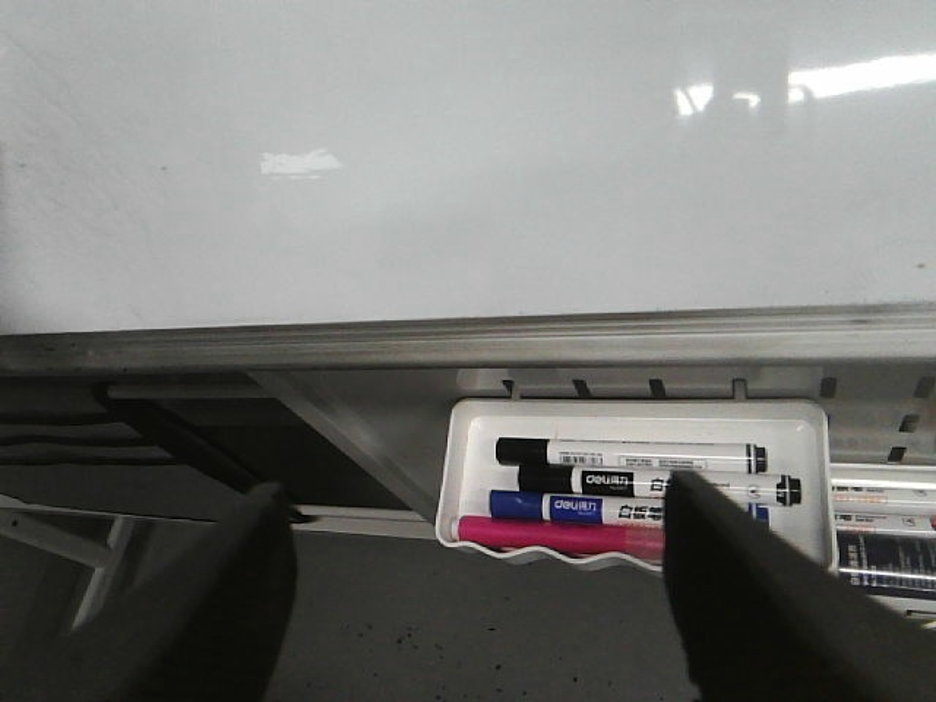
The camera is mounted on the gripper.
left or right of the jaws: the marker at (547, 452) Hmm, right.
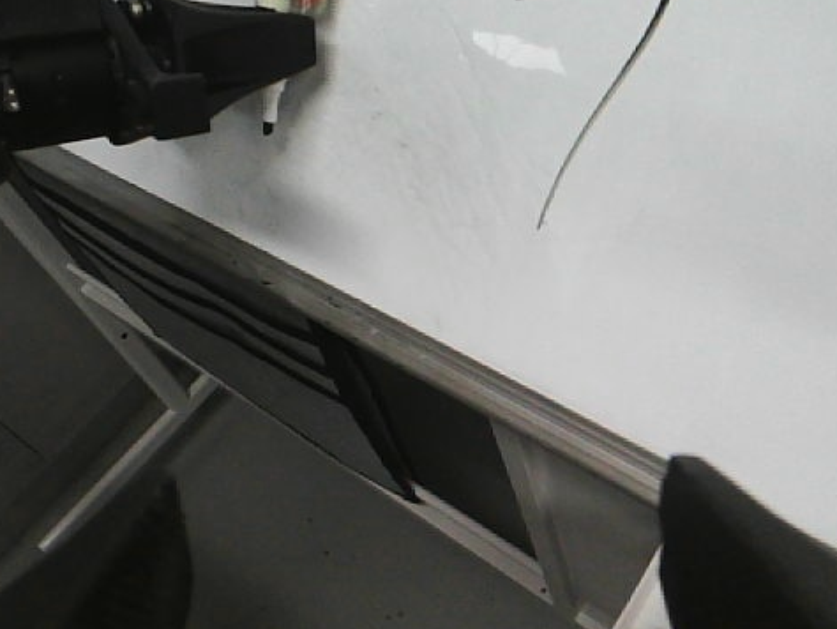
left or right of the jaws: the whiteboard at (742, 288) Hmm, right.
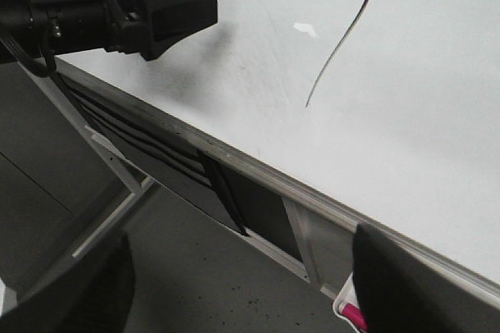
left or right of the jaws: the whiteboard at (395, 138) Hmm, right.
